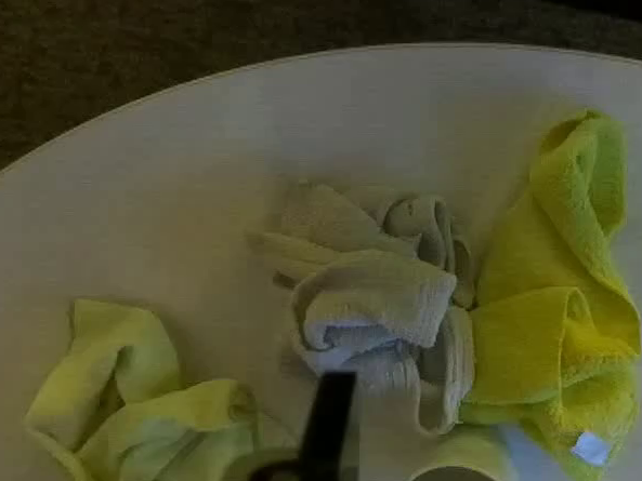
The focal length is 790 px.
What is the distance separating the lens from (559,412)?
48.1 cm

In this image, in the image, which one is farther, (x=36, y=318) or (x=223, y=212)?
(x=36, y=318)

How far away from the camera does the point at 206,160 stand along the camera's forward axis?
0.602m

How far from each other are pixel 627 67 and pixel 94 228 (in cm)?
40.7

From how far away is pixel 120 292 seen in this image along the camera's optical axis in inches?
25.14

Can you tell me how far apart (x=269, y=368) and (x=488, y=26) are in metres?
0.785

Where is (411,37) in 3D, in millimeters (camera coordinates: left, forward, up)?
(-142, 1239, 314)

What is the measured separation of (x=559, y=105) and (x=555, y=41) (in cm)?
71.4

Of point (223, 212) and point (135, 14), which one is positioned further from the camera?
point (135, 14)

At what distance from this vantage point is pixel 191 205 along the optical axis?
0.611 meters

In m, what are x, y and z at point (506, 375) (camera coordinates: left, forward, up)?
(-0.119, 0.499, -0.087)

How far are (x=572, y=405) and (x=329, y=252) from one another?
7.50 inches

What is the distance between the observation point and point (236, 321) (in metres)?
0.613

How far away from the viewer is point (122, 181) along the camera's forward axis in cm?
62.4

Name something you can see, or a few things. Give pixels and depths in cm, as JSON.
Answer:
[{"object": "pale yellow-green cloth", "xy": [144, 404], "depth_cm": 58.9}, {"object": "bright yellow cloth", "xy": [555, 329], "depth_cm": 47.3}, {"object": "grey cloth", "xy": [377, 297], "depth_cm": 50.1}]

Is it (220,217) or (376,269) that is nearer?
(376,269)

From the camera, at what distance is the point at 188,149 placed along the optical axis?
60.5 cm

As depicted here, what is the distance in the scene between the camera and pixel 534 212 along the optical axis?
506mm
